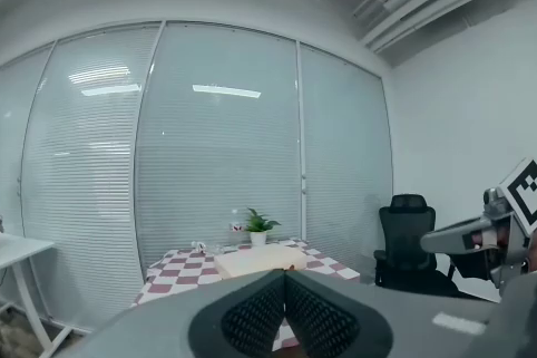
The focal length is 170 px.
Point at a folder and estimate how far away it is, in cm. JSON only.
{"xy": [257, 260], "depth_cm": 63.0}
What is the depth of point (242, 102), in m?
1.045
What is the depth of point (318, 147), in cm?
124.3
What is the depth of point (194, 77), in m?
0.919
